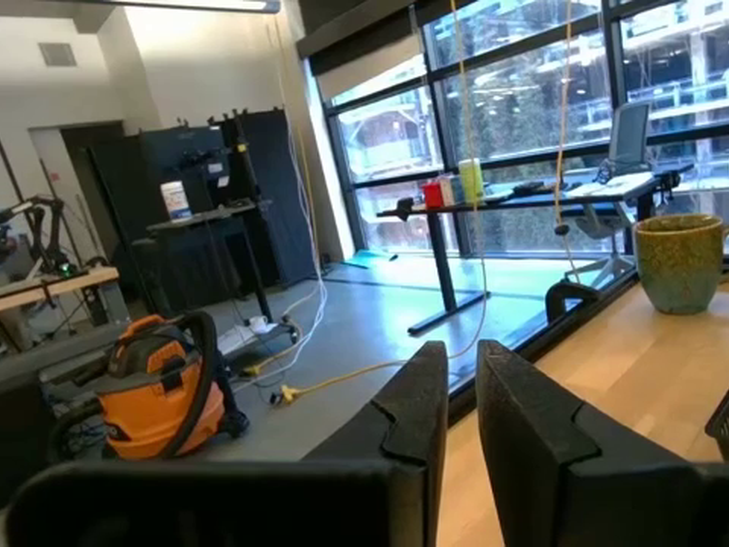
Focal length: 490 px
> Tell me the distance from the viewpoint to pixel (353, 321). In m, please.
3.31 metres.
> Which has more distance from the camera: pixel (214, 28) or pixel (143, 257)?
Pixel (214, 28).
> How much more remote from the camera is pixel (170, 128) than pixel (705, 29)? In m, please.
1.27 metres.
